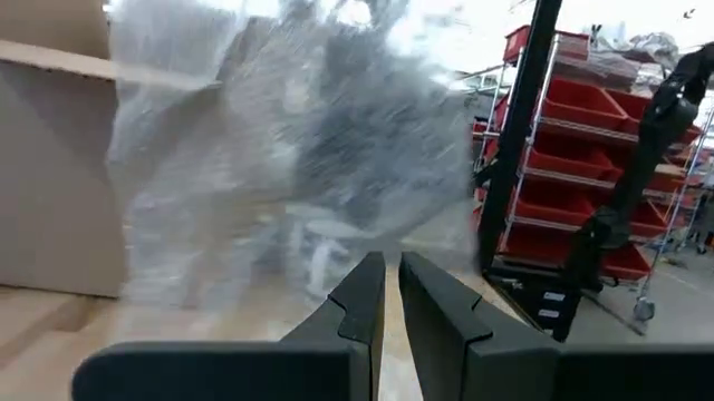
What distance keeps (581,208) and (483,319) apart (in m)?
3.091

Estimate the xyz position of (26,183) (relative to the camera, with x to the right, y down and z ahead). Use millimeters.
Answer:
(-338, -22, 361)

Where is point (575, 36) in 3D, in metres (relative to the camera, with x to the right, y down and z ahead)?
(1.624, -1.274, 2.698)

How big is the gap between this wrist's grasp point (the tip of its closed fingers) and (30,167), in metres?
0.426

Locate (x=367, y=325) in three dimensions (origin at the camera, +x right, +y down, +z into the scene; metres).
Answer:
(0.001, 0.021, 0.063)

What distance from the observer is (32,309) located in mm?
372

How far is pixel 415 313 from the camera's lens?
0.087 meters

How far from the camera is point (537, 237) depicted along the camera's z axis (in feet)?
8.734

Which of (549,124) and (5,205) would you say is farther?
(549,124)

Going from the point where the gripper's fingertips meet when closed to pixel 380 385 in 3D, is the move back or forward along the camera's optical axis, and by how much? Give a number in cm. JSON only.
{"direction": "forward", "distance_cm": 24.8}

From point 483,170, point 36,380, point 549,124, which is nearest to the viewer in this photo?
point 36,380

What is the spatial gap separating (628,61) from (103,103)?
3.486 metres

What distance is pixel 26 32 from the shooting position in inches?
16.84

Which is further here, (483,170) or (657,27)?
(657,27)

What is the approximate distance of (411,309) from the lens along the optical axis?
0.296 ft

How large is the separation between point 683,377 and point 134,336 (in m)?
0.430

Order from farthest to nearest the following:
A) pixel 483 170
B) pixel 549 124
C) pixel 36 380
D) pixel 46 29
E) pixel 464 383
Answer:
pixel 549 124 → pixel 483 170 → pixel 46 29 → pixel 36 380 → pixel 464 383

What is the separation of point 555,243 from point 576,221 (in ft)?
0.709

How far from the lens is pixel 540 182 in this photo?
268.2cm

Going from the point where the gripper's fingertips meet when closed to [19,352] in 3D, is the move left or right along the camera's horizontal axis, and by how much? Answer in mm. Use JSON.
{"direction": "left", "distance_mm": 311}

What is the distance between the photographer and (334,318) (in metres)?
0.066

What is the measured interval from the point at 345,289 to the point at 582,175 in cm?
294.4

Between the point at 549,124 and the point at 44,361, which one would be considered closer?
the point at 44,361

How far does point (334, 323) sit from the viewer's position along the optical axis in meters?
0.063

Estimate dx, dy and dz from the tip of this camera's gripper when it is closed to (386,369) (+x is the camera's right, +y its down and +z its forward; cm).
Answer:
(1.8, 15.7, 27.4)

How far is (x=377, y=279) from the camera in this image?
8.4 cm

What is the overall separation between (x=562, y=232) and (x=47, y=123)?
2.927m
